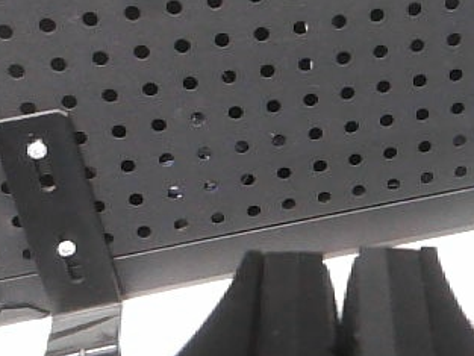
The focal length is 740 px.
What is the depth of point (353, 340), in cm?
8.7
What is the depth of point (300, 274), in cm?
10.1
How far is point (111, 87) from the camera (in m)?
0.291
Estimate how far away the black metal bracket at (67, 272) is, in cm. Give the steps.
Physical span ≈ 2.9 cm
Opposite edges: (41, 279), (110, 263)
Span in pixels = √((110 - 41)² + (279 - 263)²) = 71 px
Depth = focal length × physical span / span in pixels = 740 × 2.9 / 71 = 30.2 cm
